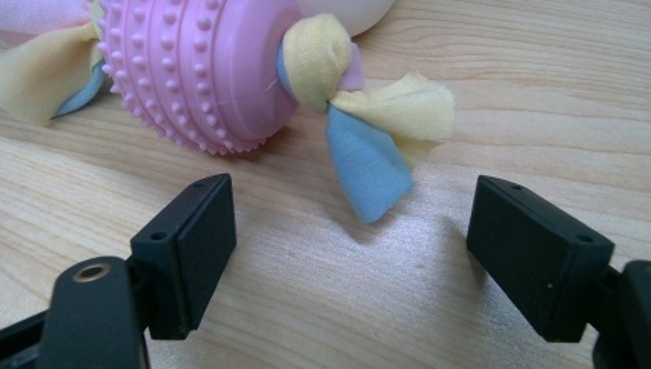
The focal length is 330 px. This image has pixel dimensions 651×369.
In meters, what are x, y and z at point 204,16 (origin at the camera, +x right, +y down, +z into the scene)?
(-0.026, -0.037, 0.073)

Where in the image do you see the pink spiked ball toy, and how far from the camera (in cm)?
[203, 69], 7.5 cm

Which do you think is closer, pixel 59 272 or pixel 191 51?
pixel 191 51

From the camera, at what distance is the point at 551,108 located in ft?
0.420

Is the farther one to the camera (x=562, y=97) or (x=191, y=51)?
(x=562, y=97)

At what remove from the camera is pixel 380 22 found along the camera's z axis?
151 mm

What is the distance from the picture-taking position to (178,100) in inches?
3.15

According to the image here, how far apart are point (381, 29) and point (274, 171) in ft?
0.279

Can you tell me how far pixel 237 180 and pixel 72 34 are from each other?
0.070 meters

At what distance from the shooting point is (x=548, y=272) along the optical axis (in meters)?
0.065

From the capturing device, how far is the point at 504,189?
7.9 cm

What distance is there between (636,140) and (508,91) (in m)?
0.047

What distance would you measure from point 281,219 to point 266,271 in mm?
17

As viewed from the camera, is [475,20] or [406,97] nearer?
[406,97]

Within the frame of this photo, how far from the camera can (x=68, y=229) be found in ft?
0.340

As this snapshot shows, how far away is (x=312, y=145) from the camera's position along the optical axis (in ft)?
0.391

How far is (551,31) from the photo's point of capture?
5.88 inches

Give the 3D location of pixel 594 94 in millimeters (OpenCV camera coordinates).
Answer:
(108, -36, 132)
